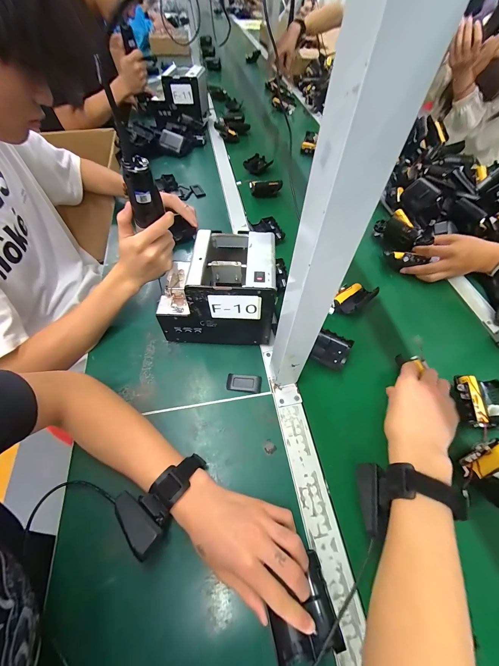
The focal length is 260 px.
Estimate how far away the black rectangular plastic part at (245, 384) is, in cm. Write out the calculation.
Opposite edges: (226, 382), (261, 386)
Physical span ≈ 5.7 cm
Span in the image = √((261 − 226)² + (386 − 382)²) = 35 px
Distance from the camera = focal length × physical span ÷ span in the image = 260 × 5.7 ÷ 35 = 42.3 cm
